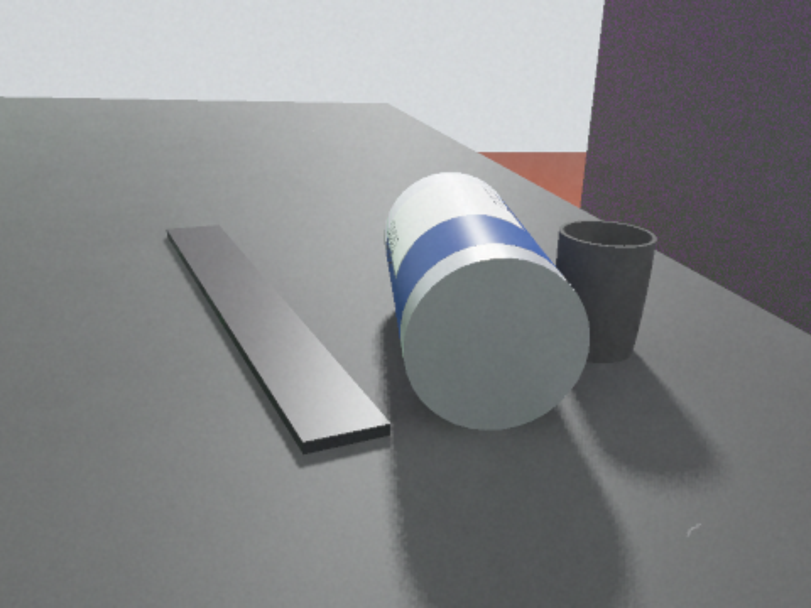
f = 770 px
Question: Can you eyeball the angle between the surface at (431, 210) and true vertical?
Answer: 60 deg

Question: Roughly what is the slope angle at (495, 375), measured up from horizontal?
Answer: 90 deg

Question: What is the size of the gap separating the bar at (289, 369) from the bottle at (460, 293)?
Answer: 0.013 m

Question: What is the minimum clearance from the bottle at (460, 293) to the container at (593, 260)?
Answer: 0.007 m

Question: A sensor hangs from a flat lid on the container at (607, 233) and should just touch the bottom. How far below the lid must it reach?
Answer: 0.049 m

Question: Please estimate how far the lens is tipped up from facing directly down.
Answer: 69 deg

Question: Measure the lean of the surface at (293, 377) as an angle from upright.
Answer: 90 deg

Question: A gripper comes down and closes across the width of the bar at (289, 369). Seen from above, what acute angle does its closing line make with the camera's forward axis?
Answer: 65 deg

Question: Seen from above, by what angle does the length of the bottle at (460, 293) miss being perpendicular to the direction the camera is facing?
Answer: 86 deg

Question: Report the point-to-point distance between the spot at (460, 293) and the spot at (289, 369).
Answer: 0.085 m

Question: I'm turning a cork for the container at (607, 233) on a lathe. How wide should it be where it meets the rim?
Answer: 0.038 m

